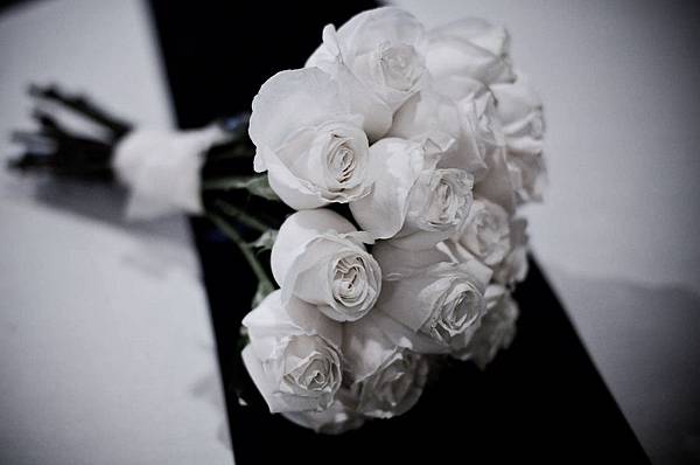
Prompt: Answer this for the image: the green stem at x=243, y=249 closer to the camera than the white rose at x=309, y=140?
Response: no

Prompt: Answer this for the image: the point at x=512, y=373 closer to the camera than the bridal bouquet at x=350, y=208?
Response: no

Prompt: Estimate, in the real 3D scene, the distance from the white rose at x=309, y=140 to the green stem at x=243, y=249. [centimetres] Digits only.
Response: 9.2

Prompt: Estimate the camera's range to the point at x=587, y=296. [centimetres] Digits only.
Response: 46.4

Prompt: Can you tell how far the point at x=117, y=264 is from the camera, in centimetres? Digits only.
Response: 51.3

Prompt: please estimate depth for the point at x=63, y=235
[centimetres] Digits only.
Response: 53.6

